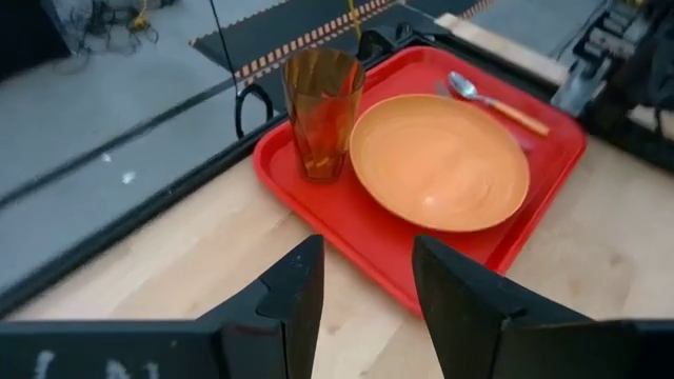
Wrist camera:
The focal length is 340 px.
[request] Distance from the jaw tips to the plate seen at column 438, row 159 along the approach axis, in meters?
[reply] 0.393 m.
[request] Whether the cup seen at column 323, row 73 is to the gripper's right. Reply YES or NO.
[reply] NO.
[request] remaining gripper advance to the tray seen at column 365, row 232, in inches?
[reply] 11.4 in.
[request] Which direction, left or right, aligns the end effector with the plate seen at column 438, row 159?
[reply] Right.
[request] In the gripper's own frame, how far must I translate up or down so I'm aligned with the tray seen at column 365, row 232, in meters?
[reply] Down: 0.138 m.
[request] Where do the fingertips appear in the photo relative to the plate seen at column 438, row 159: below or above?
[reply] Below.
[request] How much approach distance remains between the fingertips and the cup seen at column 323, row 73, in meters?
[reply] 0.325 m.
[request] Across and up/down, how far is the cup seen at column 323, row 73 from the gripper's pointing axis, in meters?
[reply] Left: 0.030 m, up: 0.051 m.
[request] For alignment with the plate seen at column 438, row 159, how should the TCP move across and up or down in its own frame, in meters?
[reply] Right: 0.134 m, down: 0.070 m.
